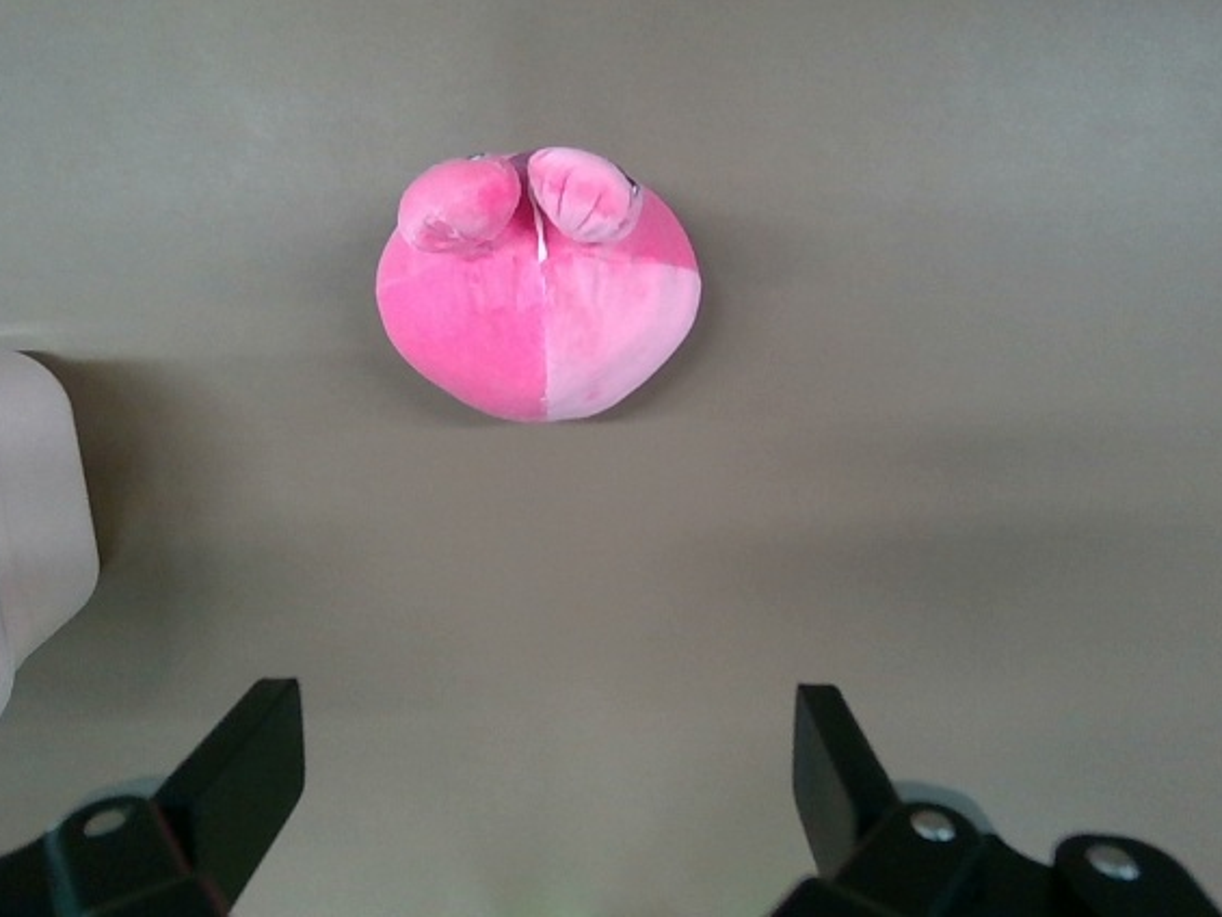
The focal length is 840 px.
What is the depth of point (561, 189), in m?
0.375
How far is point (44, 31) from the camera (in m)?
0.531
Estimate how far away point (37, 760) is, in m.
0.627
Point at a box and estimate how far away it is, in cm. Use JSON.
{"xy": [3, 507], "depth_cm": 46.4}
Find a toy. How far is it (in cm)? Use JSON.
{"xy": [539, 301], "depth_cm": 41.7}
